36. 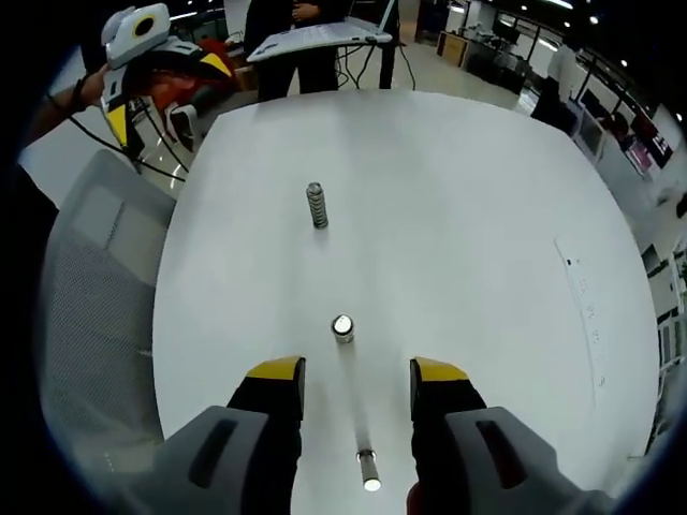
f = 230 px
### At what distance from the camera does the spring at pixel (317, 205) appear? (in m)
0.207

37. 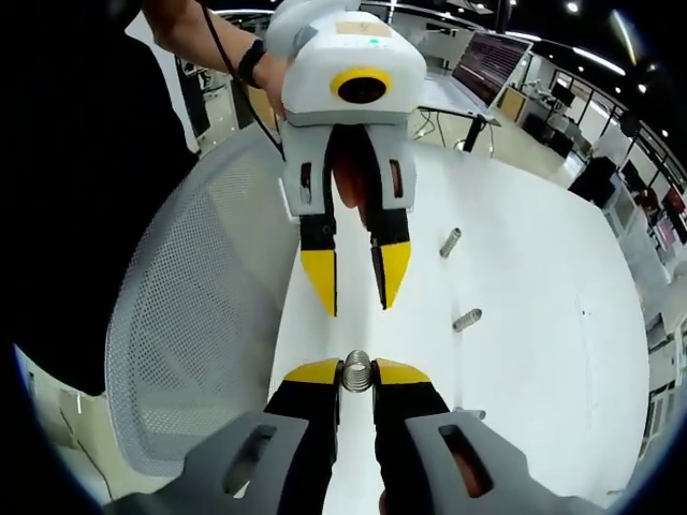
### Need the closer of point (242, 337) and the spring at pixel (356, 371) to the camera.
spring at pixel (356, 371)

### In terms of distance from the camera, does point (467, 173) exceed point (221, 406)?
Yes

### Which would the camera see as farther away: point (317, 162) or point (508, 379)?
point (508, 379)

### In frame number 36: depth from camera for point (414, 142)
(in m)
0.319

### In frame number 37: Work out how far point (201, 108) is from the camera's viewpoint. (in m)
1.844

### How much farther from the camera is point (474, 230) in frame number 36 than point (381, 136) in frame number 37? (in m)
0.120

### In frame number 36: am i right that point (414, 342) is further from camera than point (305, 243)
No

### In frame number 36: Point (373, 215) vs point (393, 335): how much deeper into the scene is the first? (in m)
0.056

